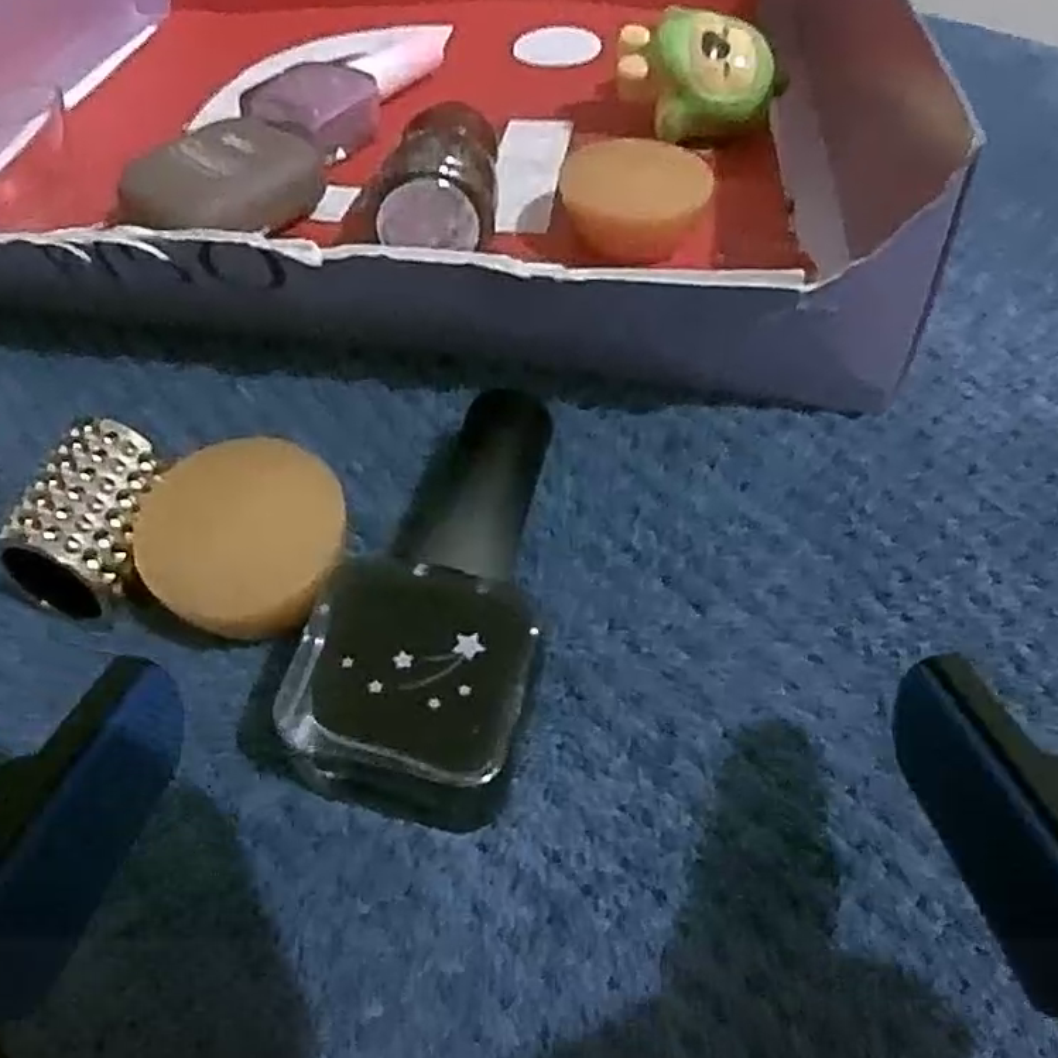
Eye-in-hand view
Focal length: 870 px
Prompt: Out of the cuff and the bottle, which is larger in reality?
A: the cuff
B: the bottle
Response: B: the bottle

Prompt: To reach the cuff, which way would the bottle need to slide across the image, right or left?
A: right
B: left
Response: B: left

